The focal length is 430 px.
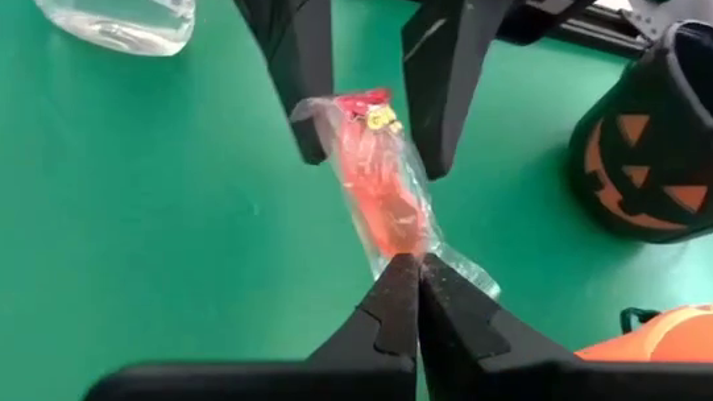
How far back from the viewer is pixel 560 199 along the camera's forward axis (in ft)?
1.30

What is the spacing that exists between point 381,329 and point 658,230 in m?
0.39

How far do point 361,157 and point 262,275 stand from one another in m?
0.18

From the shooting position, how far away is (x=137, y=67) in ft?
1.02

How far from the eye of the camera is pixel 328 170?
0.32 m

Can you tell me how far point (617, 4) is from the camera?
0.61 m

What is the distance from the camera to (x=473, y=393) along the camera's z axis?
0.06m

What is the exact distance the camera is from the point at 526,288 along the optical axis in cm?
33.5

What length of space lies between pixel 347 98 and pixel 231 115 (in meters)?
0.23

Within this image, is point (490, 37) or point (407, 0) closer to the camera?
point (490, 37)

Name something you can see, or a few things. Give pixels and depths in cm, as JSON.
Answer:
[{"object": "candy packet", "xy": [376, 189], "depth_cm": 11.1}]

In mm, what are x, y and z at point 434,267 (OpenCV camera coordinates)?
(17, 15, 95)

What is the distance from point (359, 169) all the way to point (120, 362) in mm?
192

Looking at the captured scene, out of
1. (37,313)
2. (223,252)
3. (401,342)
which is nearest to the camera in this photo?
(401,342)

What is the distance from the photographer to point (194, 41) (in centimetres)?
34.0

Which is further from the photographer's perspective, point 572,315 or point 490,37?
point 572,315

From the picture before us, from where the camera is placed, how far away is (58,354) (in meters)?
0.22

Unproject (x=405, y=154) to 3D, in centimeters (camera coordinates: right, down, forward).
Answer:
(1.3, -1.2, 11.3)
